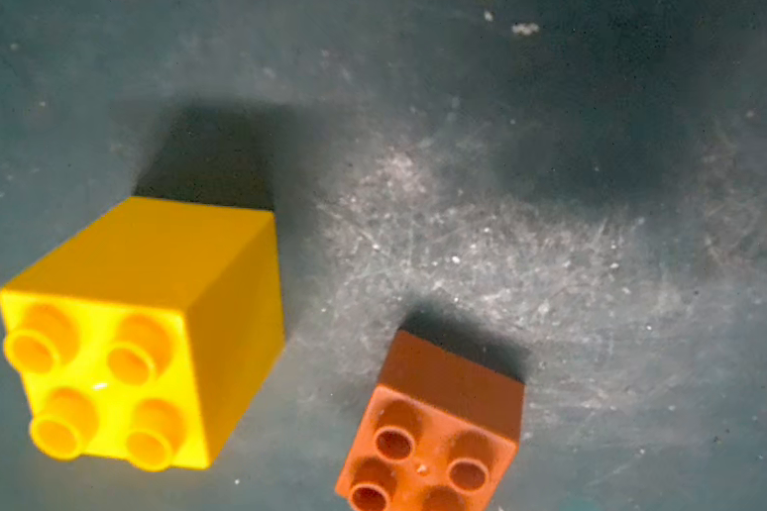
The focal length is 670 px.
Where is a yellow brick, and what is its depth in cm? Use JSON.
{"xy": [142, 317], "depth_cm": 10.8}
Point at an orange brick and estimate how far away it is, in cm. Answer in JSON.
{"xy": [439, 436], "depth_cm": 13.7}
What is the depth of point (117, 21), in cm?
12.7
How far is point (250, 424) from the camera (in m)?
0.17
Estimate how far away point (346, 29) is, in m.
0.12
